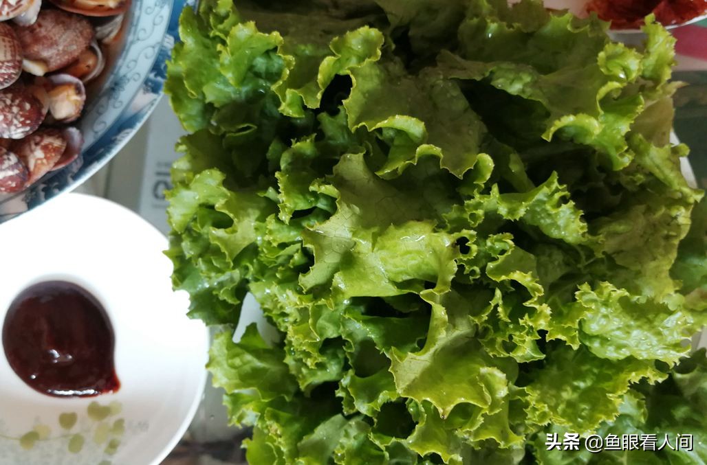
1. Jaw opening for the spotted clam shell at pixel (55, 38)? No need to be exact.
About 31 mm.
2. From the camera, how far is the spotted clam shell at pixel (55, 38)? No need to be exact.
I'd say 364 mm.
3. Depth of the striped seashell at pixel (40, 152) from the viewer? No need to be exact.
Depth: 360 mm.
